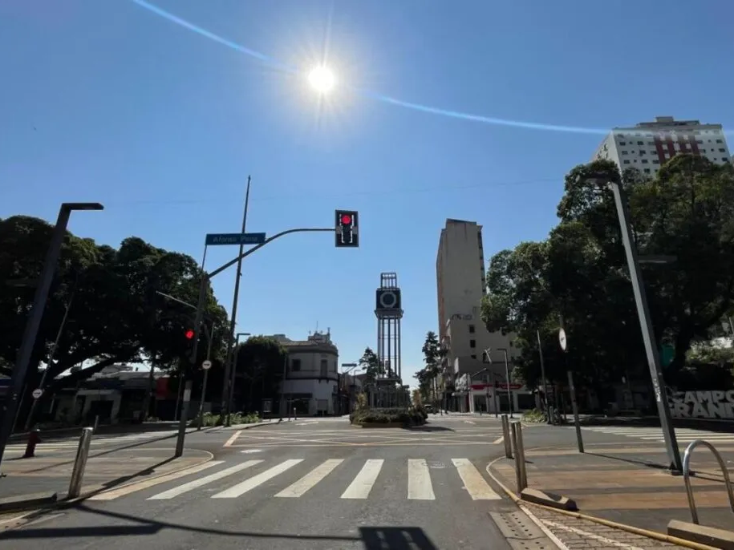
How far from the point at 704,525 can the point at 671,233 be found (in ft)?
82.7

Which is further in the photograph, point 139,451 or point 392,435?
point 392,435

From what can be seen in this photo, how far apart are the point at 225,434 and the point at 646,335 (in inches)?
811

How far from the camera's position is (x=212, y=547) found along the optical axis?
494 centimetres

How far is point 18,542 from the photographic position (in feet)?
17.0

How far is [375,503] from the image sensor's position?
706 centimetres

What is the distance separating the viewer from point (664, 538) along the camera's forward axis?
16.0 feet

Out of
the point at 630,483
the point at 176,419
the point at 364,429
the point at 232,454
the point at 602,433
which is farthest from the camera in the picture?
the point at 176,419

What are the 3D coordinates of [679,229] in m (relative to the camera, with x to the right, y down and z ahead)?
(18.10, -2.61, 25.59)

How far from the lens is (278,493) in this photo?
7918mm

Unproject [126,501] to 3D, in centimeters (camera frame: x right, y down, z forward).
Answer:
(-400, 377, 743)

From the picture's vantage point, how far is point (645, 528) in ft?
17.5

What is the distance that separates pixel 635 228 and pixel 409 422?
20.1m

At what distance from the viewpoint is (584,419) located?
1214 inches

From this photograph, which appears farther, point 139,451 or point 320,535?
point 139,451

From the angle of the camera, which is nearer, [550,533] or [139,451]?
[550,533]

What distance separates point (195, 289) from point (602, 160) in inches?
1332

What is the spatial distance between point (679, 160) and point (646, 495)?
28466mm

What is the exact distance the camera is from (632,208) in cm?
2883

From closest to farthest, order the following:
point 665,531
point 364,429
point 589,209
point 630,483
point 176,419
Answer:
point 665,531
point 630,483
point 364,429
point 589,209
point 176,419

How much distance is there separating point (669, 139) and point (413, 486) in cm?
6963

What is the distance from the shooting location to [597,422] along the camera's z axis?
28.3m

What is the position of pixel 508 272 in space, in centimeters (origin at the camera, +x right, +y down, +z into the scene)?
(1156, -15, 3613)
